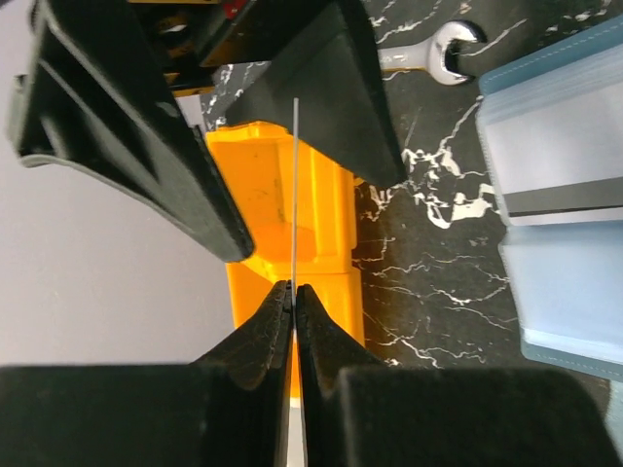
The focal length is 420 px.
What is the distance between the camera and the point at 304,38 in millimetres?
179

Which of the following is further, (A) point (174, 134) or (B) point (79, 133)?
(B) point (79, 133)

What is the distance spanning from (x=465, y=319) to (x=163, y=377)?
0.281m

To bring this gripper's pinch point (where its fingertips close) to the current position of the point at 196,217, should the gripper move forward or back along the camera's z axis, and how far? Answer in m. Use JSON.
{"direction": "back", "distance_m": 0.028}

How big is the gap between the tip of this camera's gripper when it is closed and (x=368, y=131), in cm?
7.0

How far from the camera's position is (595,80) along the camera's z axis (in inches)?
6.66

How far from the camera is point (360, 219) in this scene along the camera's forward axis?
365 mm

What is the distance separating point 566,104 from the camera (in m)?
0.181

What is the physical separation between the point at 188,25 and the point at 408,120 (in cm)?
17.0

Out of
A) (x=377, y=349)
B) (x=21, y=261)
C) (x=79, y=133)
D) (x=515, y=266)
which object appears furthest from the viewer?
(x=21, y=261)

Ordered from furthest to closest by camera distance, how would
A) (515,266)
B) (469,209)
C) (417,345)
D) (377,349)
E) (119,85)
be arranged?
(377,349)
(417,345)
(469,209)
(515,266)
(119,85)

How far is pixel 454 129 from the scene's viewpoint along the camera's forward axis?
25.9 cm

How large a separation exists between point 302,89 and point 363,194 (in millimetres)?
176

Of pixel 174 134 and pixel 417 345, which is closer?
pixel 174 134

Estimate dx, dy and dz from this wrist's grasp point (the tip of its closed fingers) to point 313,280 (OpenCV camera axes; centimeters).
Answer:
(0.8, 2.0, 20.0)

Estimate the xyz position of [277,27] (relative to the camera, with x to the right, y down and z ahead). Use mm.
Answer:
(-14, -83, 170)

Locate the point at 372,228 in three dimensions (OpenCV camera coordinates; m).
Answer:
(0.051, -0.004, 0.355)

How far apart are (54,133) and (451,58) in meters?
0.210

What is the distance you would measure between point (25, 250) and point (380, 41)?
0.556 metres

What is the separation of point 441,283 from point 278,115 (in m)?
0.170

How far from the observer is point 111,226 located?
635 millimetres

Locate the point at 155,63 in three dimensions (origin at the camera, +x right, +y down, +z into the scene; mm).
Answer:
(-43, -46, 113)

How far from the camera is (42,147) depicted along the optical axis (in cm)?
16.3

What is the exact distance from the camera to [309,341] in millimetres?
88

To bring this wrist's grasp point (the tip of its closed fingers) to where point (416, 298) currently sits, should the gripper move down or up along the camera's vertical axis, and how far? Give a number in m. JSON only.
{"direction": "down", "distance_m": 0.031}

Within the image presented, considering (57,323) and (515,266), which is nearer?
(515,266)

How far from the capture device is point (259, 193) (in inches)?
18.64
